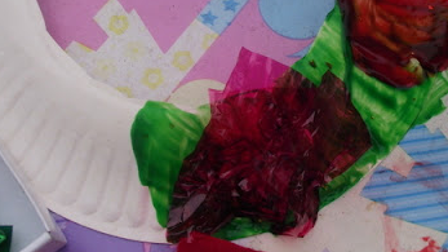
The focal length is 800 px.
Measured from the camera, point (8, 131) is 0.341 metres away.
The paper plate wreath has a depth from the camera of 0.331 metres.
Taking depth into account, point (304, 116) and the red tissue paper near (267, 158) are 0.024 metres apart.
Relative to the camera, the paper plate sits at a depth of 0.344 metres.
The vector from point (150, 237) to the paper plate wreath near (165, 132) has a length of 0.043 metres.
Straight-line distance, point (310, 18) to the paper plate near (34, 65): 0.122 metres.
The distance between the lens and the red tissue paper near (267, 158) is 0.326 metres.
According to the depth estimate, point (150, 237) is 0.329 metres from the camera.
